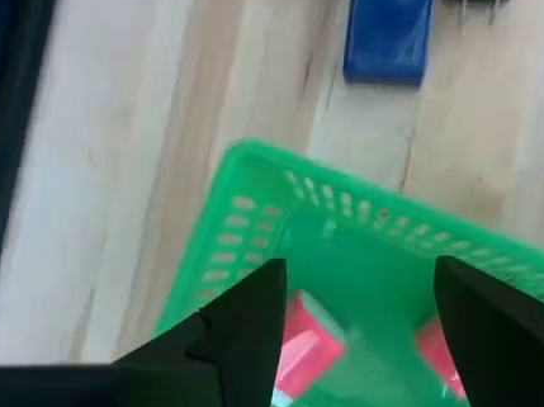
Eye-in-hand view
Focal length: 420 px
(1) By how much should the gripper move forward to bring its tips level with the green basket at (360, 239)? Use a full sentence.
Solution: The remaining forward travel before the fingers are even with the green basket at (360, 239) is 7.3 centimeters.
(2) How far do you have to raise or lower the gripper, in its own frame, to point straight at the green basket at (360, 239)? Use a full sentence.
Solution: The up/down move of the end effector in its own frame that lines it up with the green basket at (360, 239) is 2.2 centimeters down.
